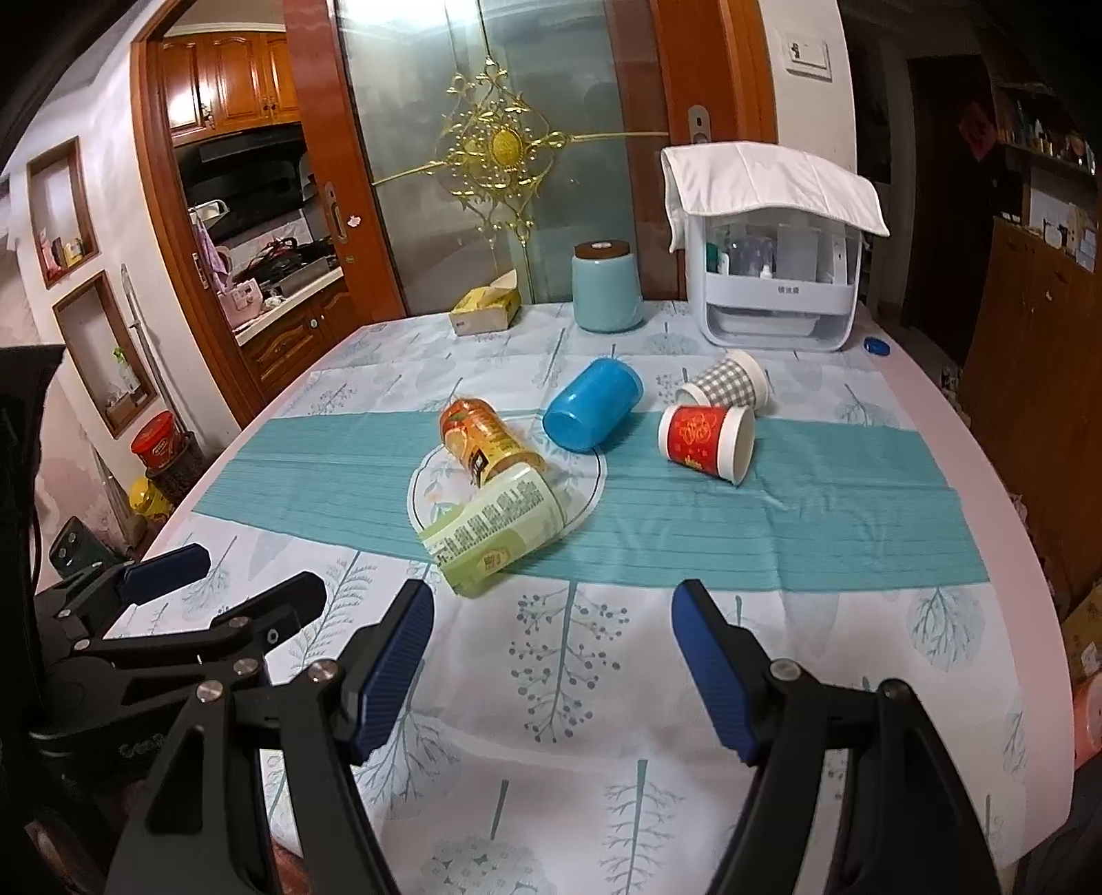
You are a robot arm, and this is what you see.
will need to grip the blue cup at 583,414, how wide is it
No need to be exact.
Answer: The blue cup at 583,414 measures 6cm across.
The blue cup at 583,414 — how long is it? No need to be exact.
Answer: At full length, the blue cup at 583,414 measures close to 11cm.
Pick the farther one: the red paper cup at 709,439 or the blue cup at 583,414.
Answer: In this photo, of the red paper cup at 709,439 and the blue cup at 583,414, the more distant one is the blue cup.
